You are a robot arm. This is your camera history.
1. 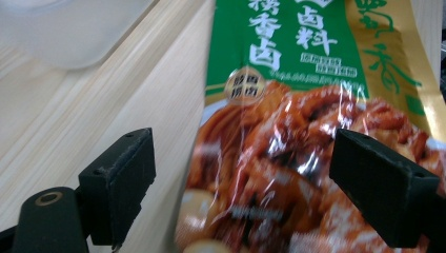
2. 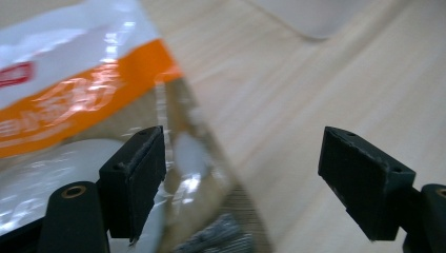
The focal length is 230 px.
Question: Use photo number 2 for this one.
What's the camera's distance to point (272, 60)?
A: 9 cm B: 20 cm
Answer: B

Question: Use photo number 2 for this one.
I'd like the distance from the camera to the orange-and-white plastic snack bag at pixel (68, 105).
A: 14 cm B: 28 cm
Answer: A

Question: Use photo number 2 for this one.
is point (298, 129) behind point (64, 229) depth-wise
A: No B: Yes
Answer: B

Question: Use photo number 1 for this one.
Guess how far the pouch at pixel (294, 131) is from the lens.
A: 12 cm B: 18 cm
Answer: A

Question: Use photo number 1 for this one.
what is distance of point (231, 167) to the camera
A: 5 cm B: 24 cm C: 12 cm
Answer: C

